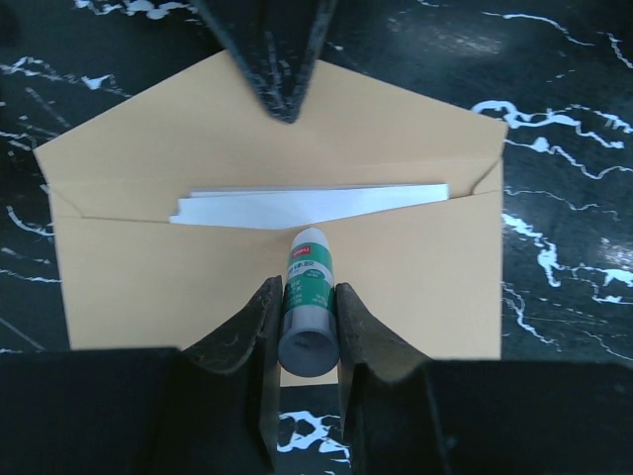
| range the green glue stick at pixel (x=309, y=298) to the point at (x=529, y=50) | 160 mm |
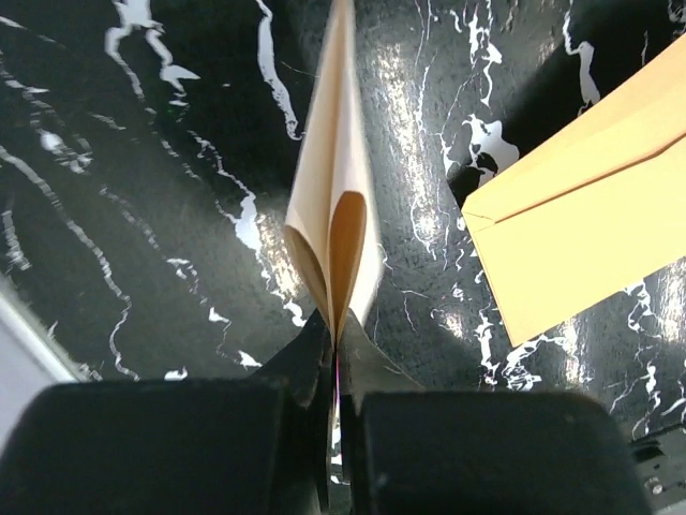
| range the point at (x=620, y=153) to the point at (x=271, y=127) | 182 mm |
